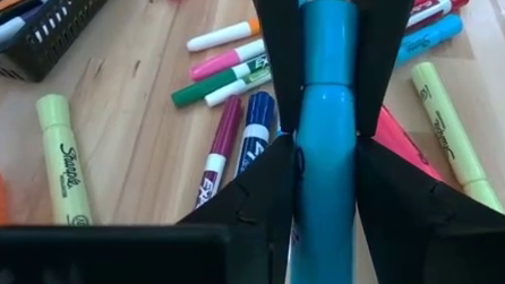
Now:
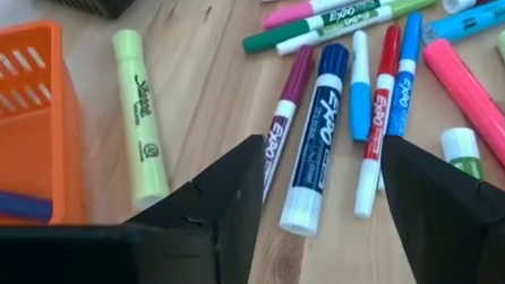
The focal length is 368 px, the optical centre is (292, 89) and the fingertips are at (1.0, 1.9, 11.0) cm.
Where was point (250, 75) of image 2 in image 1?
[181, 130]
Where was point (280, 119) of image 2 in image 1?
[210, 174]
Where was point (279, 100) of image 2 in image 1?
[208, 154]
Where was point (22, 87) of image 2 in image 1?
out of view
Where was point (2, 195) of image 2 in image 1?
out of view
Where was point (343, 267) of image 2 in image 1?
out of view
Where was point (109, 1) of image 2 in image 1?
[30, 67]
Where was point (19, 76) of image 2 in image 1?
out of view
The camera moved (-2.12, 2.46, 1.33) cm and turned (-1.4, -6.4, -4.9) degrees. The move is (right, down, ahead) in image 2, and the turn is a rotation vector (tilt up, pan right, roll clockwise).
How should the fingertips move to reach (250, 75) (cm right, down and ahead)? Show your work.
In image 1: (181, 130)
Lens distortion: small
With the camera's turn undone = (181, 130) rotated by (1.4, 6.4, 4.9) degrees = (222, 112)
Disparity in y = 112 − 75 = 37 px
Pixels from centre = 112 − 89 = 23 px
Depth = (focal length × move down − pixels from centre × move ahead) ÷ disparity = (368 × 2.46 − 23 × 1.33) ÷ 37 = (905.28 − 30.59) ÷ 37 = 874.69 ÷ 37 = 23.6 cm
Right of the camera = (x − centre x) × depth ÷ focal length = (250 − 292) × 23.6 ÷ 368 = -2.7 cm
Down from the camera = (y − centre y) × depth ÷ focal length = (75 − 89) × 23.6 ÷ 368 = -0.9 cm
From the fingertips = (right, down, depth) − fingertips = (-2.7, -0.9, 23.6) − (1.0, 1.9, 11.0) = (-3.7, -2.8, 12.6) cm
Would the fingertips close on that exact spot? no
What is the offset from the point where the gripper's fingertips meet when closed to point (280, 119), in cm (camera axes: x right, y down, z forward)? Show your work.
In image 1: (210, 174)
Lens distortion: small
With the camera's turn undone = (210, 174) rotated by (1.4, 6.4, 4.9) degrees = (246, 158)
Disparity in y = 158 − 119 = 39 px
Pixels from centre = 158 − 89 = 69 px
Depth = (focal length × move down − pixels from centre × move ahead) ÷ disparity = (368 × 2.46 − 69 × 1.33) ÷ 39 = (905.28 − 91.77) ÷ 39 = 813.51 ÷ 39 = 20.9 cm
Right of the camera = (x − centre x) × depth ÷ focal length = (280 − 292) × 20.9 ÷ 368 = -0.7 cm
Down from the camera = (y − centre y) × depth ÷ focal length = (119 − 89) × 20.9 ÷ 368 = 1.7 cm
From the fingertips = (right, down, depth) − fingertips = (-0.7, 1.7, 20.9) − (1.0, 1.9, 11.0) = (-1.7, -0.2, 9.9) cm
Would the fingertips close on that exact spot? no
